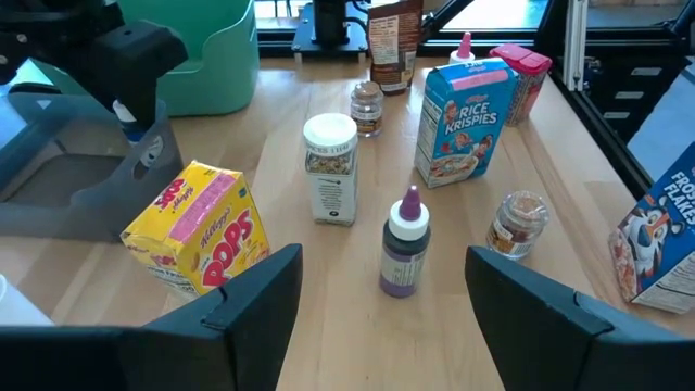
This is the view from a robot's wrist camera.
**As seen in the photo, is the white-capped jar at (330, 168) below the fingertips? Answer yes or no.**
No.

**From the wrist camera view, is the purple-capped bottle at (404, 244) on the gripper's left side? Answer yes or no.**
No.

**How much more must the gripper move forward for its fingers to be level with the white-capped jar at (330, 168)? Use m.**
0.196 m.

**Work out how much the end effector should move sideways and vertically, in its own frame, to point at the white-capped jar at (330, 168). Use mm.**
Left 28 mm and down 23 mm.

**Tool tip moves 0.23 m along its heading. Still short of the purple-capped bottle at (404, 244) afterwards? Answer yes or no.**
No.

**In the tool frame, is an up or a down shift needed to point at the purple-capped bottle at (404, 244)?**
Down.

